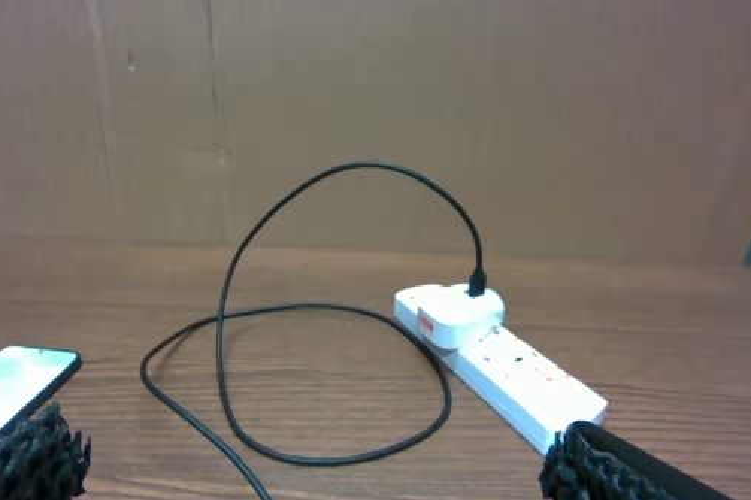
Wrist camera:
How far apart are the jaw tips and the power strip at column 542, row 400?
29.0 centimetres
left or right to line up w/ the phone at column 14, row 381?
left
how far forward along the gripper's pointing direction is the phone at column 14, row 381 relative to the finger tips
23.5 centimetres
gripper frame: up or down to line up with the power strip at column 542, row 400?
down
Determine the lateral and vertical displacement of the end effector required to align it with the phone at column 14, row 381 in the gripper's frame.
24.9 centimetres left, 16.9 centimetres down
